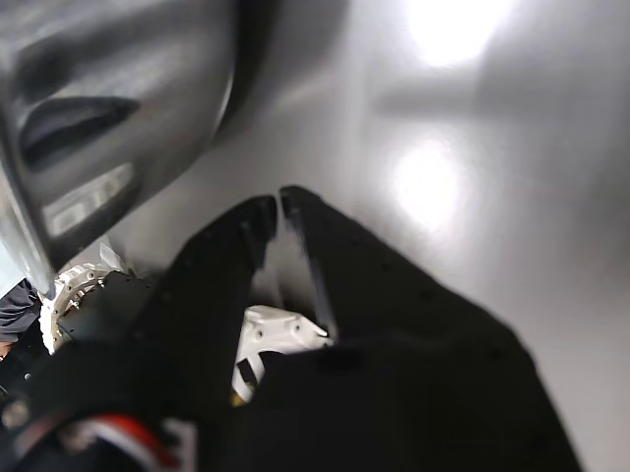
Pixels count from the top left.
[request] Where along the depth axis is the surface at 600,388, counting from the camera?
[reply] 13.2 cm
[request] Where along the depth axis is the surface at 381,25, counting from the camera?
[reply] 11.4 cm
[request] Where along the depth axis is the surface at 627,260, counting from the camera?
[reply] 10.4 cm
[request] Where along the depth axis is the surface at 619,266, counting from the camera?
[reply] 10.7 cm
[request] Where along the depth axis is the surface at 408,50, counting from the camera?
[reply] 11.6 cm
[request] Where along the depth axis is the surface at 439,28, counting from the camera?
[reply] 10.5 cm
